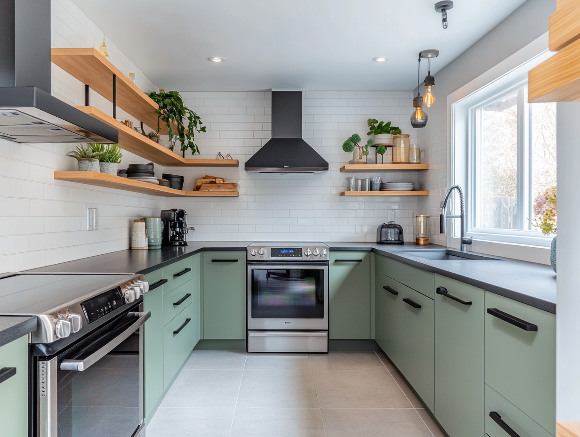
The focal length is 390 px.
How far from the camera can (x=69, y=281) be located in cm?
161

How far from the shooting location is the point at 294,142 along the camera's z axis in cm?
383

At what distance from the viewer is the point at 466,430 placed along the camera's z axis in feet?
5.62

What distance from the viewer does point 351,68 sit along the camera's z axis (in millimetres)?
3434

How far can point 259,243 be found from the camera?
367cm

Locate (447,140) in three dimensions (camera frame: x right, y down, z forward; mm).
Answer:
(1339, -662, 3324)

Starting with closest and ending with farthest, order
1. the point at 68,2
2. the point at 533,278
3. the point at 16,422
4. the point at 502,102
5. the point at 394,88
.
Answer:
the point at 16,422 < the point at 533,278 < the point at 68,2 < the point at 502,102 < the point at 394,88

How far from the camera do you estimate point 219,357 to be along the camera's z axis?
3275mm

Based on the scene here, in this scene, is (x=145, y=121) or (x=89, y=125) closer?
(x=89, y=125)

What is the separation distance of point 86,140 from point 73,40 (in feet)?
2.96

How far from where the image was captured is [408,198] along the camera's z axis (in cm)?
408

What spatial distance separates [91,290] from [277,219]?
2705 millimetres

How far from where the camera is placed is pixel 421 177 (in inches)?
157

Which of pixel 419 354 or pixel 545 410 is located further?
pixel 419 354

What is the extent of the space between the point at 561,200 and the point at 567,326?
0.28 meters

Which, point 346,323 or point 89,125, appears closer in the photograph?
point 89,125

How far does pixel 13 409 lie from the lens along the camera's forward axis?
103cm

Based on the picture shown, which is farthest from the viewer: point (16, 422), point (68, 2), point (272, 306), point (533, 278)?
point (272, 306)

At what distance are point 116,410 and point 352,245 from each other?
236 centimetres

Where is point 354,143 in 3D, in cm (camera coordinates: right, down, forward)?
(63, -74, 383)

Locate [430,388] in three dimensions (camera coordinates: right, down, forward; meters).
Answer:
(0.78, 0.93, 2.15)

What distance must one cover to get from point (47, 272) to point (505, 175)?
283 centimetres

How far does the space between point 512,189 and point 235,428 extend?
7.58 ft
